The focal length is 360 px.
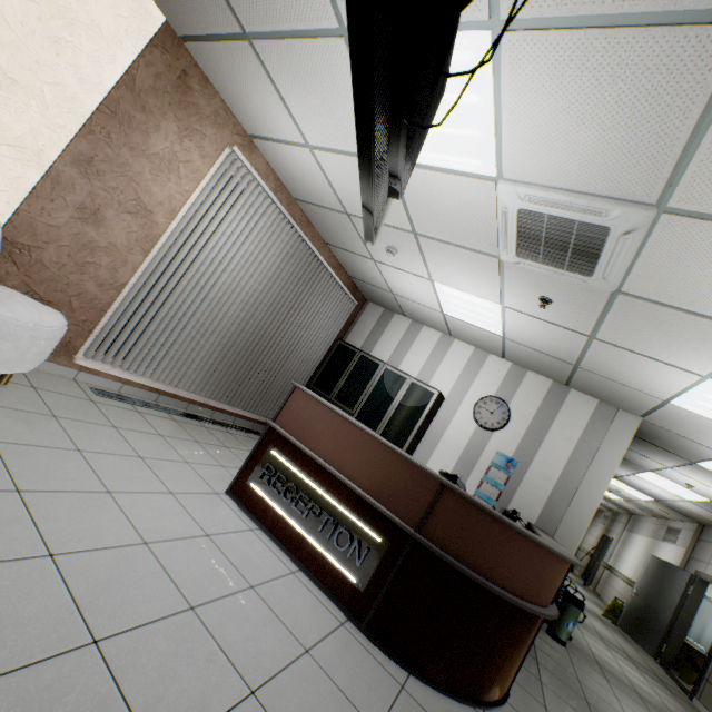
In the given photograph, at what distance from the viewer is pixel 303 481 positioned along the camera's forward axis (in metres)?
3.03

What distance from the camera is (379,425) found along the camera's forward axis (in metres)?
5.93

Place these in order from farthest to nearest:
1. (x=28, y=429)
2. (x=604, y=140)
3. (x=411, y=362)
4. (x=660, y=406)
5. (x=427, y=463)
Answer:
(x=411, y=362)
(x=427, y=463)
(x=660, y=406)
(x=28, y=429)
(x=604, y=140)

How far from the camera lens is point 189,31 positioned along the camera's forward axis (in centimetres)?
307

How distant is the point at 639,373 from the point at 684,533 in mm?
8918

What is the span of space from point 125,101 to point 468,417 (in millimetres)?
5850

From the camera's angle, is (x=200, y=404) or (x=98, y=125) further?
(x=200, y=404)

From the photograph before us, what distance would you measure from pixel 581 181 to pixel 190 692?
336 cm

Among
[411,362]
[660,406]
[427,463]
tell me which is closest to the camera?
[660,406]

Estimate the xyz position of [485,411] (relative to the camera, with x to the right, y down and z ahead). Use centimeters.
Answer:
(214, 91, 587)

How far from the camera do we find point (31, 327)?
264cm

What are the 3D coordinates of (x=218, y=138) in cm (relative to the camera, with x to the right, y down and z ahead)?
(-149, -237, 387)

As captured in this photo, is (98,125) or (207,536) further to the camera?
(98,125)

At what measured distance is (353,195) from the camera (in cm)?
399

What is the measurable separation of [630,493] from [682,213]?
11236mm

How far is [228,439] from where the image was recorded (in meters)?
4.87

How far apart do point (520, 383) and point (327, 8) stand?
535 centimetres

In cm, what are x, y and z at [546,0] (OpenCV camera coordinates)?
(85, -158, 158)

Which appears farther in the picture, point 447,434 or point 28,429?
point 447,434

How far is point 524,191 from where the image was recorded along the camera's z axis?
2561mm

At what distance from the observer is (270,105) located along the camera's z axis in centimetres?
336

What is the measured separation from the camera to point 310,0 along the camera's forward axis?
220 cm

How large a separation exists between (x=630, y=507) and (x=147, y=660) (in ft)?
52.1
